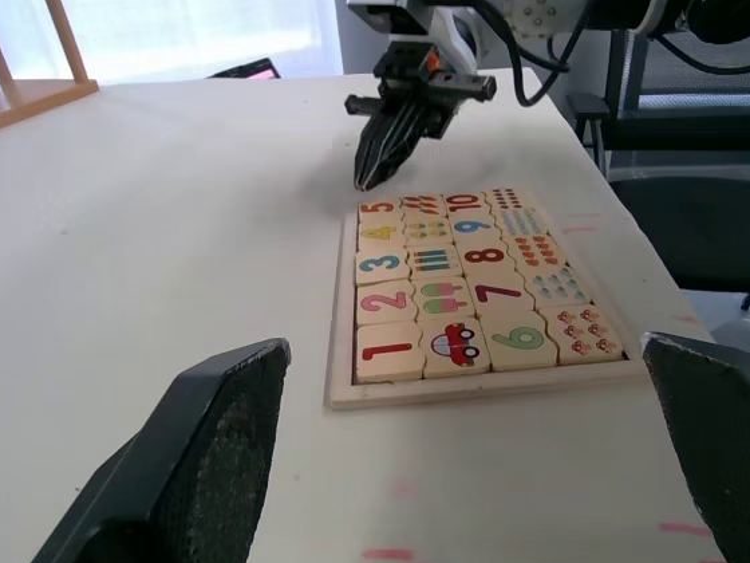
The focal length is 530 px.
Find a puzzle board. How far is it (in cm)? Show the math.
Pixel: (466, 299)
Opposite edges: (335, 306), (596, 282)
Apparent size = √((596 - 335)² + (306 - 282)²) = 262 px
Physical size ≈ 13.2 cm
Distance from the camera = focal length · physical size / apparent size = 530 · 13.2 / 262 = 26.7 cm
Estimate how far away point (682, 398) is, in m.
0.088
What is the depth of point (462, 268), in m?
0.278
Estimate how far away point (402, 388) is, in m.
0.208
